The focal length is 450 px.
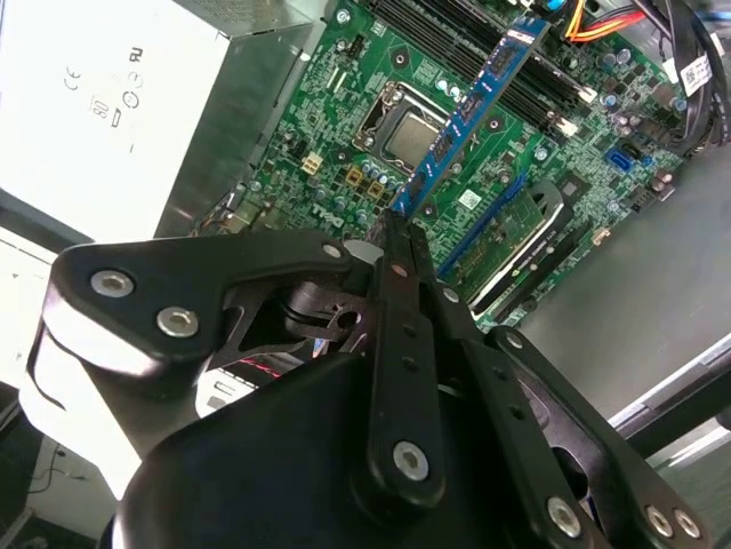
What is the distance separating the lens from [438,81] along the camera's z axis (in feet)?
0.95

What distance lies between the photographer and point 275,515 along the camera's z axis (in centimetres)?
5.8

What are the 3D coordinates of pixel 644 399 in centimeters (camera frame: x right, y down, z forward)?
(13.3, 6.1, 21.2)

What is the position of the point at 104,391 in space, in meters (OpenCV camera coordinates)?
(-0.041, 0.019, 0.070)

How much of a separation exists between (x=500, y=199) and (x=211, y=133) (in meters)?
0.20

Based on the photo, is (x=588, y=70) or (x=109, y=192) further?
(x=588, y=70)

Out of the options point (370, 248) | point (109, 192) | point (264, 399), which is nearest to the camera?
point (264, 399)

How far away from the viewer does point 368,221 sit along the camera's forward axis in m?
0.35

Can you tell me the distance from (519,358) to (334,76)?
24.2 centimetres

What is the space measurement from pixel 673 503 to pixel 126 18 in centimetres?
21.3

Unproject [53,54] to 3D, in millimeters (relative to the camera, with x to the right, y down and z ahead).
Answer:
(-118, -82, 170)

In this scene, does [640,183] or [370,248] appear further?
[640,183]

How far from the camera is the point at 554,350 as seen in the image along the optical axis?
32.6 cm

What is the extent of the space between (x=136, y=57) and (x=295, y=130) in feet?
0.51

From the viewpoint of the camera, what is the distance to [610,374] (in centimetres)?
26.7

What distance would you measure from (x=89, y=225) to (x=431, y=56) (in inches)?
8.58

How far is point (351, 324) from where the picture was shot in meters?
0.12

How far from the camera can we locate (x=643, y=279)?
0.28 meters

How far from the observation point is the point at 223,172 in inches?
10.88

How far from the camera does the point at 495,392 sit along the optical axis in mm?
89

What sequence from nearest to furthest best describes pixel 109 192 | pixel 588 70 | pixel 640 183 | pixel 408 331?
pixel 408 331 < pixel 109 192 < pixel 588 70 < pixel 640 183

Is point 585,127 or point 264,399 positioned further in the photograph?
point 585,127

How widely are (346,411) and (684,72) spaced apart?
0.23m
